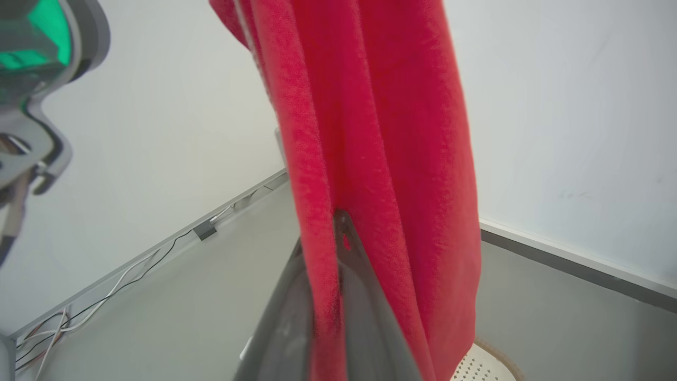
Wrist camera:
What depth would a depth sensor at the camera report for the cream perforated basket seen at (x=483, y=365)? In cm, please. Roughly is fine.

38

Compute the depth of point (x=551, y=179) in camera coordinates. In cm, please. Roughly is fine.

49

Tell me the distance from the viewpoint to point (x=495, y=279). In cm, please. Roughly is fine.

61

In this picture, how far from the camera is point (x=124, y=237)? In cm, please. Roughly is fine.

71

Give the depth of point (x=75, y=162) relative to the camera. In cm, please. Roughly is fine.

56

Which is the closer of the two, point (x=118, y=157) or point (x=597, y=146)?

point (x=597, y=146)

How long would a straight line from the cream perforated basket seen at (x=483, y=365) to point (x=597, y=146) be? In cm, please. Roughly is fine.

41

